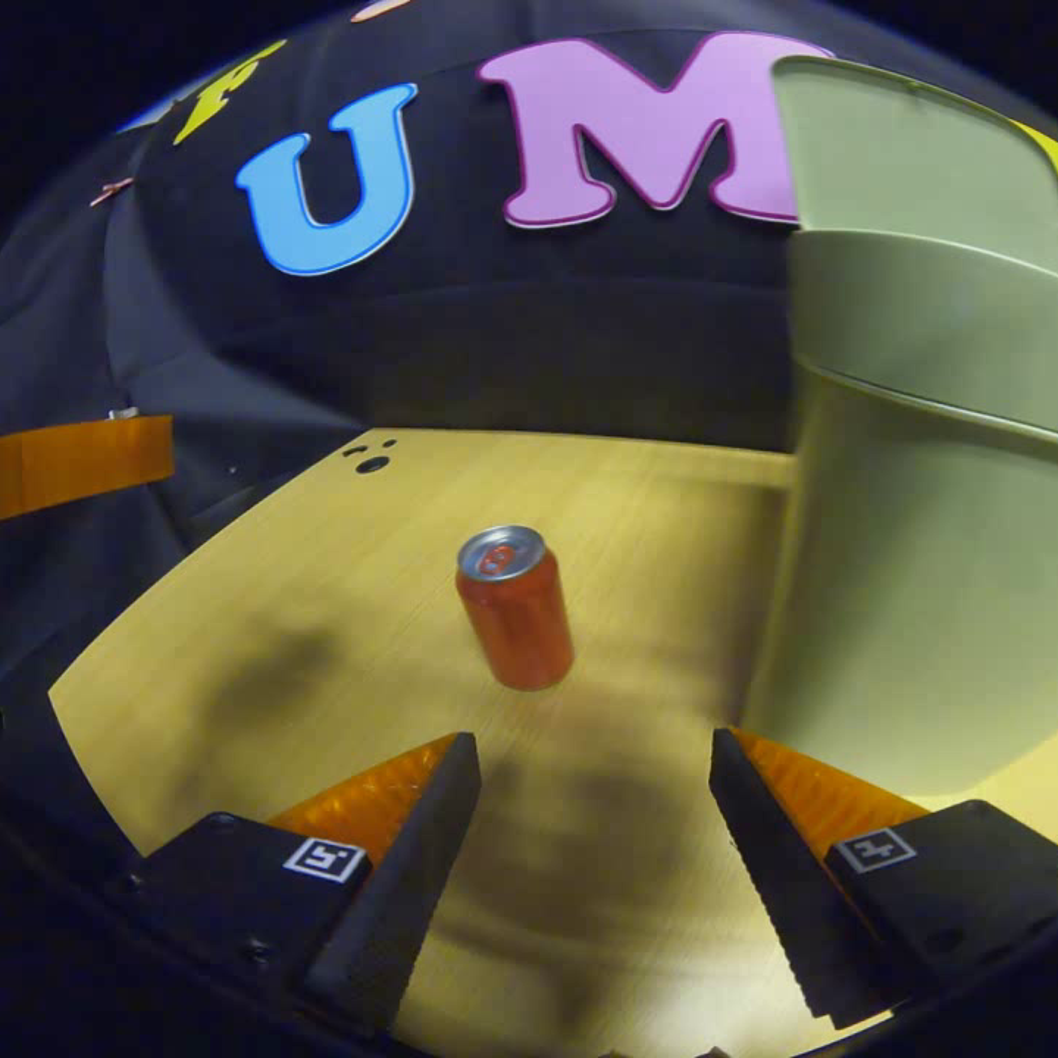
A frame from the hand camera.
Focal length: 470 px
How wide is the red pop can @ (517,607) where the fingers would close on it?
around 2.3 inches

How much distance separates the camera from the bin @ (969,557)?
around 3.8 inches

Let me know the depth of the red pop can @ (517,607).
around 10.3 inches

